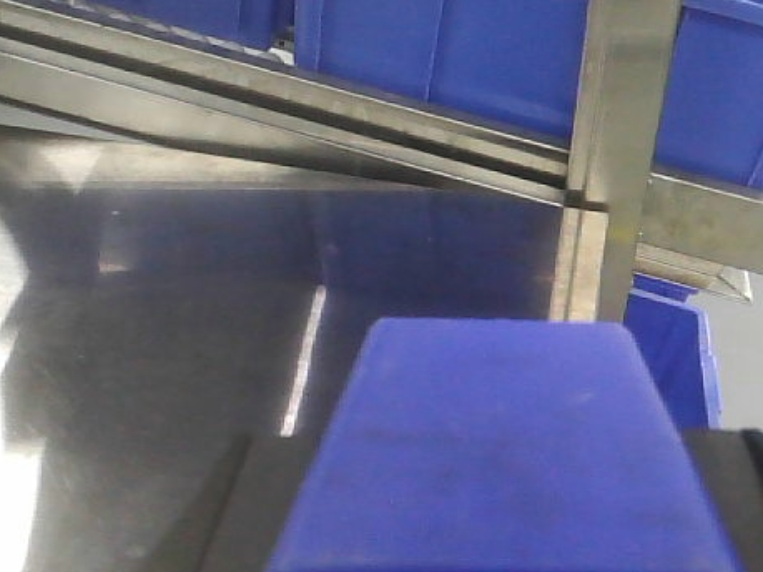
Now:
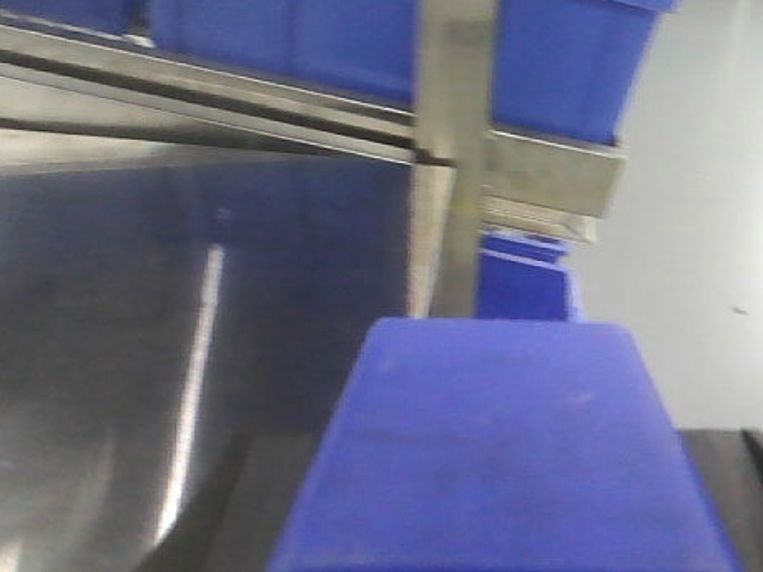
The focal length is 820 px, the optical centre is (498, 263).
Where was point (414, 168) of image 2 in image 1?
[563, 211]
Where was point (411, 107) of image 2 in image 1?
[565, 143]
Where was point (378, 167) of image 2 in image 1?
[523, 207]
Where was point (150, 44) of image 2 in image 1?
[295, 62]
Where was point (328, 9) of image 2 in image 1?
[482, 33]
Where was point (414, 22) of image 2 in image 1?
[574, 51]
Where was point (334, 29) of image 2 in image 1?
[487, 55]
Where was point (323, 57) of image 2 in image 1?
[472, 84]
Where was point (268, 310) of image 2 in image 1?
hidden
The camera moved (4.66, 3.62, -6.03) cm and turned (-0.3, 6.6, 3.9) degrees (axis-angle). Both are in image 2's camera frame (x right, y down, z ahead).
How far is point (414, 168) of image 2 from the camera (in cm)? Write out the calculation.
Same point in image 1: (563, 211)
Lens distortion: small
Corrected for the turn = (563, 211) rotated by (0.3, -6.6, -3.9) degrees = (465, 206)
Disparity in x = 465 − 414 = 51 px
Pixels from centre = 465 − 498 = -33 px
Depth = (focal length × move right − pixels from centre × move ahead) / disparity = (820 × 4.66 − (-33) × (-6.03)) / 51 = (3821.2 − 198.99) / 51 = 3622.21 / 51 = 71.0 cm
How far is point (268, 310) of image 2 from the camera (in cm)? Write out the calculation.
Same point in image 1: hidden, so can't triangulate
Depth ≈ 51.8 cm
